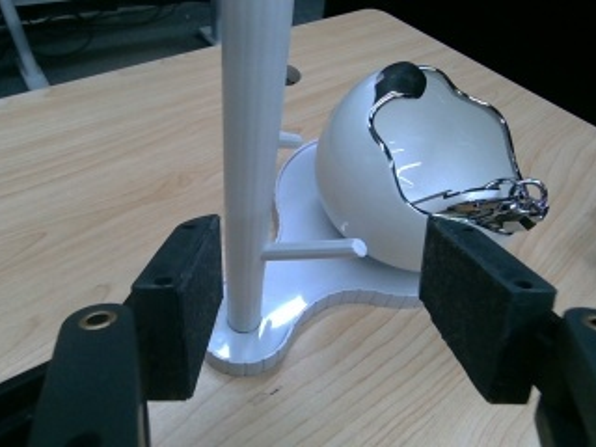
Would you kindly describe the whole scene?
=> A white, rounded, egg-like container with a wavy silver rim and a metal clasp lies tipped on its side on a light wooden table. Next to it is a white stand with an upright post, short pegs and a curvy flat base. Two dark gripper fingers reach in from the left and right edges.
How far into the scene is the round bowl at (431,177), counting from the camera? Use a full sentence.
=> From where the picture was taken, the round bowl at (431,177) is about 30.4 centimeters away.
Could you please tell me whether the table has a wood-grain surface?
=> Yes, the table has a light wood-grain surface.
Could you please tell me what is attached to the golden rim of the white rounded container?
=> The rim is silver, with a metal clasp attached.
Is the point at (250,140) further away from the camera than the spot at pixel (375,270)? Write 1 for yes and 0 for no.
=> 0
